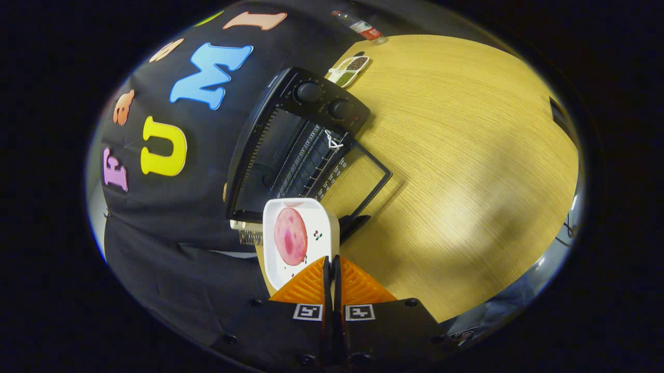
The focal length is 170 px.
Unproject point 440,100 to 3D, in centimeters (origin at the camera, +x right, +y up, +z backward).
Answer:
(16.4, 17.0, -19.3)

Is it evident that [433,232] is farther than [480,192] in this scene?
Yes

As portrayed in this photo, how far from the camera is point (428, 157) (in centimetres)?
21.1

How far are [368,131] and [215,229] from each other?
3.286 ft

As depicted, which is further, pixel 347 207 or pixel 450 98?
pixel 347 207

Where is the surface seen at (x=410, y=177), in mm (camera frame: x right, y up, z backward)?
(106, 25, -229)

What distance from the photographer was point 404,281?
19.9 cm

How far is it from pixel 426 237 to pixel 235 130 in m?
0.752

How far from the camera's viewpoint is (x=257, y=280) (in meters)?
0.798

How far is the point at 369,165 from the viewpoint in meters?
0.289

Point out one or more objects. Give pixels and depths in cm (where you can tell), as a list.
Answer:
- wire rack (306,165)
- pale wood-grain worktop (467,156): 16.6 cm
- clear bottle (360,25)

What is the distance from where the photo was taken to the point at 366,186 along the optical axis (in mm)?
285

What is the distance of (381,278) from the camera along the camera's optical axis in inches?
9.05

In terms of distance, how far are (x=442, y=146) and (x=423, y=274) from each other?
20.2 centimetres

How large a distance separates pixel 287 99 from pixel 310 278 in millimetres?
245

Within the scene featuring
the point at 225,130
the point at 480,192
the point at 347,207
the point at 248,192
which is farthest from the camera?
the point at 225,130

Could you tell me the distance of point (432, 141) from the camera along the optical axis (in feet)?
0.675

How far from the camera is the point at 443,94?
7.36 inches
